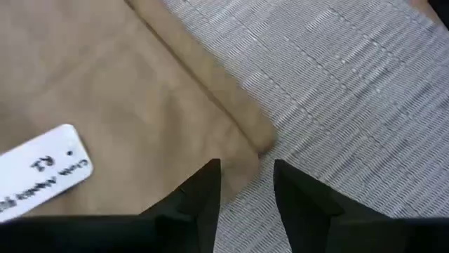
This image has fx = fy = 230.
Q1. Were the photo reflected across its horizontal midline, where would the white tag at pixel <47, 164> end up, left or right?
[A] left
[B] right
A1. A

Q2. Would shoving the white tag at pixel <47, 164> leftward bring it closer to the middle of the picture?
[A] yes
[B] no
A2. B

